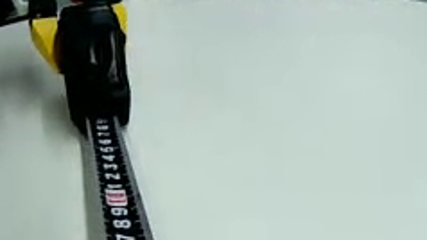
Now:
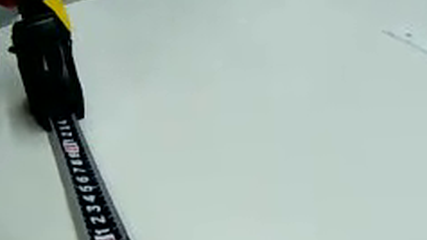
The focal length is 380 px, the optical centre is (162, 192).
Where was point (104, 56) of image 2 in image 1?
[159, 58]
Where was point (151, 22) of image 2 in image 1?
[213, 30]
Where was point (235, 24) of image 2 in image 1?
[302, 46]
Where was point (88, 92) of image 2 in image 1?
[136, 95]
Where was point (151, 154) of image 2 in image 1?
[192, 177]
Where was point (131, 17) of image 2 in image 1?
[193, 21]
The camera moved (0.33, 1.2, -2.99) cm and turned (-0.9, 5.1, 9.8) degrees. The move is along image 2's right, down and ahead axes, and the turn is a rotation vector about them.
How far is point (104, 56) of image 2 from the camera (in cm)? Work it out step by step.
In image 1: (159, 58)
Lens distortion: too large to triangulate
Depth by eye: about 40.8 cm
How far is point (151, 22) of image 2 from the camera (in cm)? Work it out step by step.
In image 1: (213, 30)
Lens distortion: too large to triangulate
Depth by eye: about 48.4 cm
